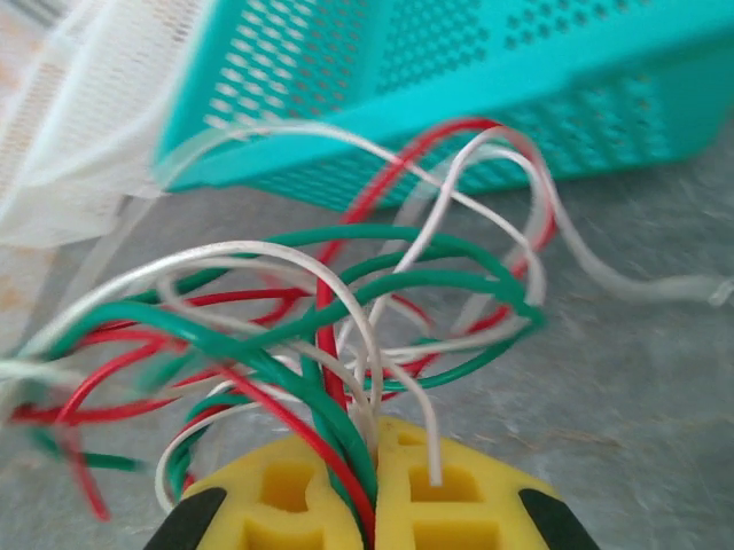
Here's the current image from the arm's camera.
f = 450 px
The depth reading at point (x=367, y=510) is 6.3 cm.
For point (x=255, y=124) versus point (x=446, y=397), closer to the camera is point (x=446, y=397).
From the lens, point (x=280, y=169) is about 15.6 cm away.
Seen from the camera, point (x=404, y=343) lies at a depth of 22.3 cm.
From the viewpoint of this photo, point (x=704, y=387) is 14.7 cm away.
